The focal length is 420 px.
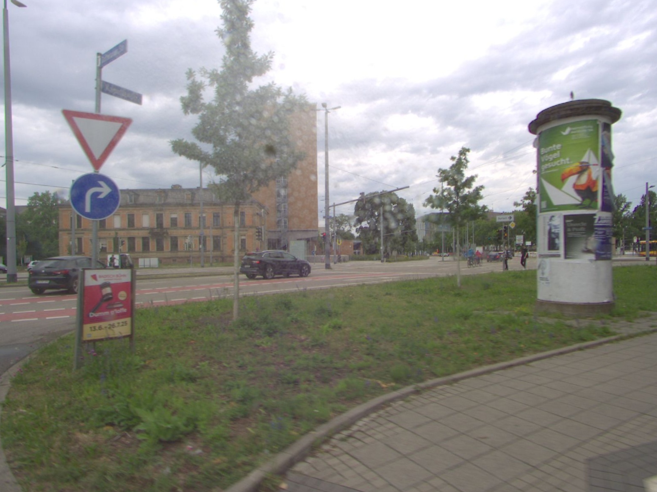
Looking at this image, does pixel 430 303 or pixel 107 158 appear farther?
pixel 430 303

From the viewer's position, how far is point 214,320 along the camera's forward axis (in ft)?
26.1

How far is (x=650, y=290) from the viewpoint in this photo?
14.7 meters

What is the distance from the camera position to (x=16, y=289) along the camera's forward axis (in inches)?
669

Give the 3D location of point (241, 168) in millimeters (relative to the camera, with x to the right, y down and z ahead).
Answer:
(-1705, -1453, 8107)

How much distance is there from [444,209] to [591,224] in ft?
23.9

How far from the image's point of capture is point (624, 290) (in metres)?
14.6

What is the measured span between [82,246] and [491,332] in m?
83.2

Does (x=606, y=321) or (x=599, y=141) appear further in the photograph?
(x=599, y=141)

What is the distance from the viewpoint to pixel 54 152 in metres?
5.06

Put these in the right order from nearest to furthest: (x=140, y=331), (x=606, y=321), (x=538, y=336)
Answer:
(x=538, y=336)
(x=140, y=331)
(x=606, y=321)

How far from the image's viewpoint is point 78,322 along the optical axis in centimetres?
908

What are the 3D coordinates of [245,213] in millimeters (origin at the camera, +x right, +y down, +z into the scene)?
(-15272, -5687, 76056)

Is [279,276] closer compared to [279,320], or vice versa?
[279,320]

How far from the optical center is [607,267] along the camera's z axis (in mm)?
8292

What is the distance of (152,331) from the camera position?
6.98 m

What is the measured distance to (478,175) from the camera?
50.0ft

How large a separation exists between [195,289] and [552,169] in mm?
13338

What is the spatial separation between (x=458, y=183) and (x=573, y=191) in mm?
7294

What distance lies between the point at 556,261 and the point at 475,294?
5085mm

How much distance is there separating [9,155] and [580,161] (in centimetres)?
2450

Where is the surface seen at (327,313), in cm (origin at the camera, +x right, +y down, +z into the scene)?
(-3, 136, 867)

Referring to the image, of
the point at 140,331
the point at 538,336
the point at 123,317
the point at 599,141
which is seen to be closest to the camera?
the point at 123,317
